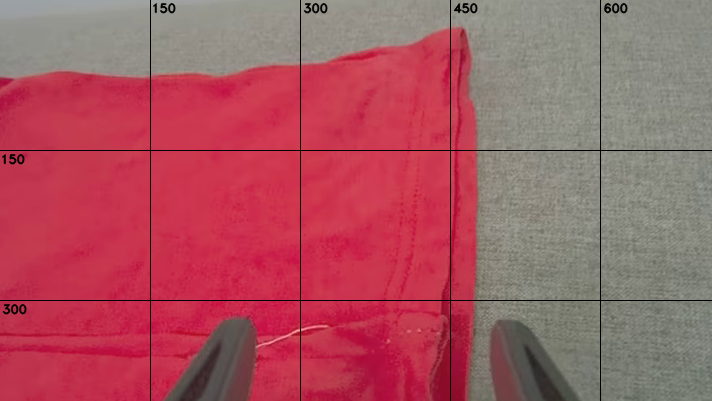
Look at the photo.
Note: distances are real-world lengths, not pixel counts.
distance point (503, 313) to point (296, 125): 113 millimeters
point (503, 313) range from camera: 181 millimeters
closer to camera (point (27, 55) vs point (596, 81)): Point (596, 81)
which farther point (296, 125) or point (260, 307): Point (296, 125)
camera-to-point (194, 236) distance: 215 millimeters
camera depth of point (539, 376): 94 millimeters
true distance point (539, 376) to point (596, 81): 175 millimeters
